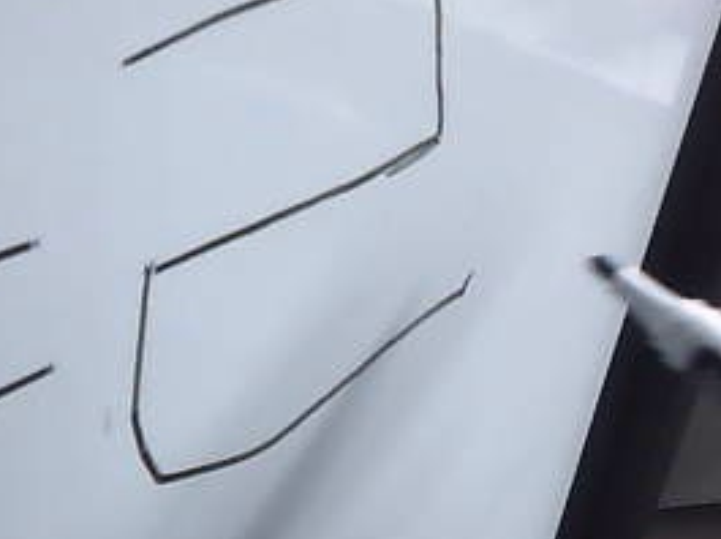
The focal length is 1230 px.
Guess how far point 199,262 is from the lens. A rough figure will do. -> 24 cm
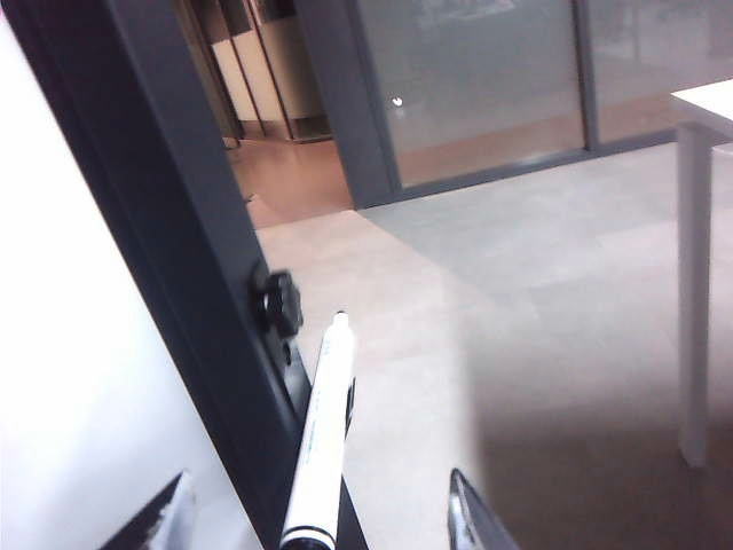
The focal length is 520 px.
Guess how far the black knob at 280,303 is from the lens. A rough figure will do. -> 18 cm
